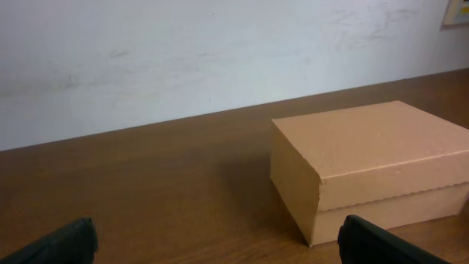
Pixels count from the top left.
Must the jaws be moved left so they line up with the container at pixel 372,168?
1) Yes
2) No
2) No
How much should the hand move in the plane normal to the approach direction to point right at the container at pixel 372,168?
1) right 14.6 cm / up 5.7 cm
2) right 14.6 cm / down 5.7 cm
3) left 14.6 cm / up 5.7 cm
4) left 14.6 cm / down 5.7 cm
2) right 14.6 cm / down 5.7 cm
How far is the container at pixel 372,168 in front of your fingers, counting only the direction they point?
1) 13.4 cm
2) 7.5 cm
1) 13.4 cm
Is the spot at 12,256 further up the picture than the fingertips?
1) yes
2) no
2) no
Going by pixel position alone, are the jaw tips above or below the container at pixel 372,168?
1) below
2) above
1) below
